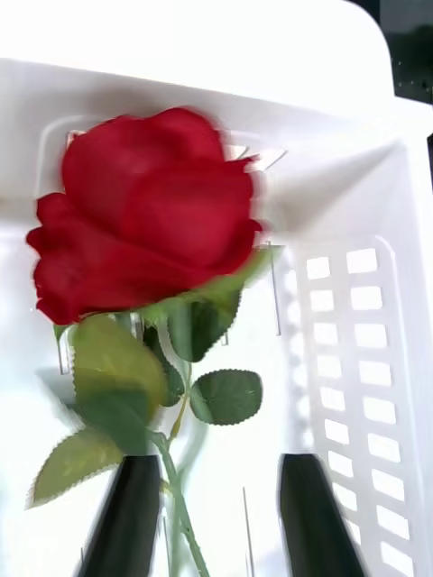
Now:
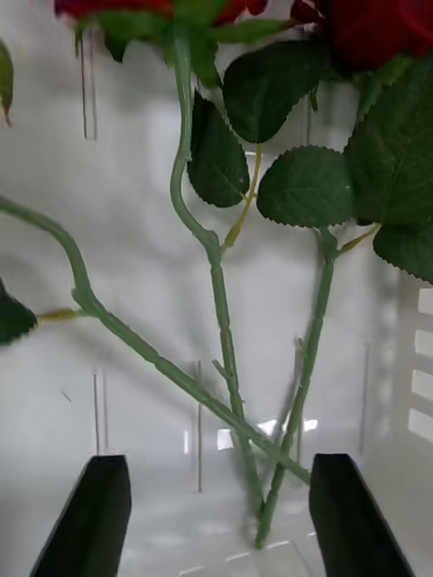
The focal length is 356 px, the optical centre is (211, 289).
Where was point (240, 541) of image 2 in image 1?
out of view
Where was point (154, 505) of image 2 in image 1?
out of view
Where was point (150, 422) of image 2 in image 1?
out of view
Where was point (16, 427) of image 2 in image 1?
out of view
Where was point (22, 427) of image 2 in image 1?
out of view
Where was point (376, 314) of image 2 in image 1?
[296, 445]
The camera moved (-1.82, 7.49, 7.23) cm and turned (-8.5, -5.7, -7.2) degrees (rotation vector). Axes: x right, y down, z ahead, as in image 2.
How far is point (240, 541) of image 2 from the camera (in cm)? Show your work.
Same point in image 1: out of view, so can't triangulate
Depth by eye ~ 19.2 cm
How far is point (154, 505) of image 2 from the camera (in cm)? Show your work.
Same point in image 1: out of view, so can't triangulate
Depth by eye ~ 18.0 cm
